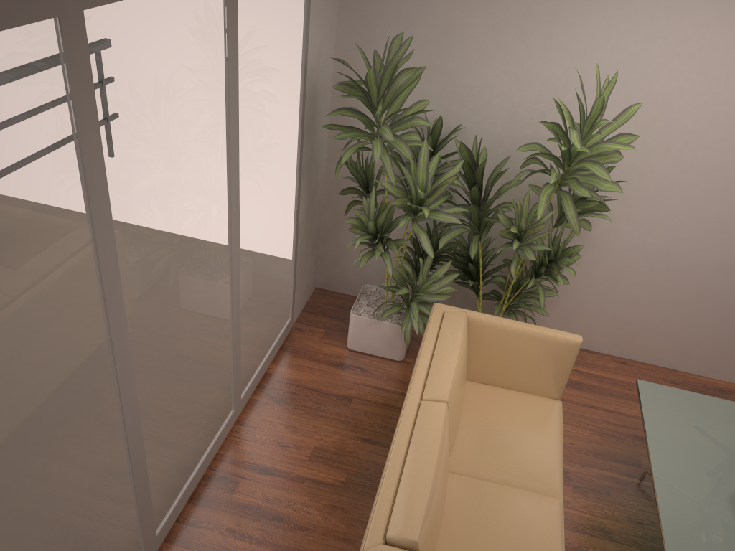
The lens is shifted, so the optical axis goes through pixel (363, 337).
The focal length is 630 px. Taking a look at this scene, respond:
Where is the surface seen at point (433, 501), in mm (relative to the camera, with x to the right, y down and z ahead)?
(277, 649, 2504)

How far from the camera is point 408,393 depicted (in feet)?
9.91

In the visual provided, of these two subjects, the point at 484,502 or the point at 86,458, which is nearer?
the point at 86,458

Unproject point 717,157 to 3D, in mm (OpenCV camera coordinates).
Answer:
(2173, -1100, 3881)

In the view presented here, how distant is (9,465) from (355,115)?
2722 mm

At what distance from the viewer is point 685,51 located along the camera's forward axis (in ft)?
11.8

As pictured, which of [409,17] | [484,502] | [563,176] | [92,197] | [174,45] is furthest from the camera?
[409,17]

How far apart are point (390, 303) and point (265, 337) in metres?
1.00

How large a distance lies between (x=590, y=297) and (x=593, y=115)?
1702 millimetres

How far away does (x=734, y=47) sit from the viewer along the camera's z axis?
3.54m

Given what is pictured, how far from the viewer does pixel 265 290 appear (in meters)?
3.82

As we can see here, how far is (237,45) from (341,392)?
2.23 metres

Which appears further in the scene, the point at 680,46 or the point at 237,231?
the point at 680,46

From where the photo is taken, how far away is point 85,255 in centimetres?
194

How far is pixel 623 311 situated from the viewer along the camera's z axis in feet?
15.1

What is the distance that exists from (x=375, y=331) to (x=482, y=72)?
1786mm

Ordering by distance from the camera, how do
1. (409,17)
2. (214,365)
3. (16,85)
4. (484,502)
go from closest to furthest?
(16,85) < (484,502) < (214,365) < (409,17)

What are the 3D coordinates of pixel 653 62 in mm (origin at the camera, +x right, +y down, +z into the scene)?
(1690, -1594, 3680)

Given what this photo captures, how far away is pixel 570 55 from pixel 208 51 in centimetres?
235

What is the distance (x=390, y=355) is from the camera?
447 cm

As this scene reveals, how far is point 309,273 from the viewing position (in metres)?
4.83

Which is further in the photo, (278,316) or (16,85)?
(278,316)

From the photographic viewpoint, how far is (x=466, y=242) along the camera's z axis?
460cm
